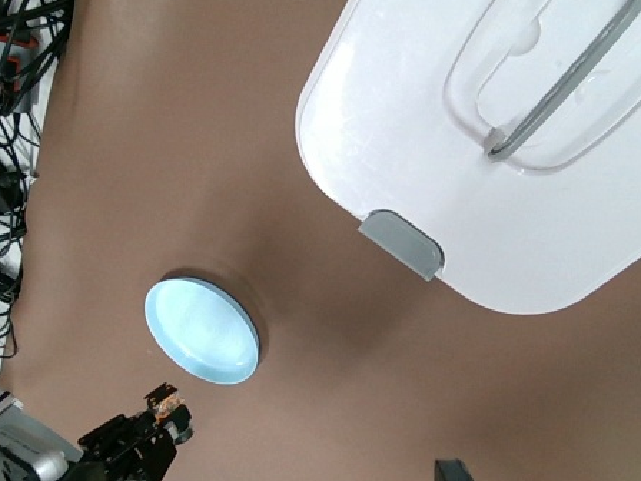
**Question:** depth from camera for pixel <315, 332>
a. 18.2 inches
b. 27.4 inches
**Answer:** b. 27.4 inches

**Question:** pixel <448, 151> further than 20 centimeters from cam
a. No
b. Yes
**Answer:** b. Yes

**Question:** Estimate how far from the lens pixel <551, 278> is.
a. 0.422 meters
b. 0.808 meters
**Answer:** a. 0.422 meters

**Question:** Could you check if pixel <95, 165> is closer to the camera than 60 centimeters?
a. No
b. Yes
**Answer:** a. No

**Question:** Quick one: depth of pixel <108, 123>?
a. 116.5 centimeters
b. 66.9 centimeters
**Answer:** b. 66.9 centimeters

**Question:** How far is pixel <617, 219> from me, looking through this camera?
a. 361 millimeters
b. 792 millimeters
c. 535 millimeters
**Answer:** a. 361 millimeters

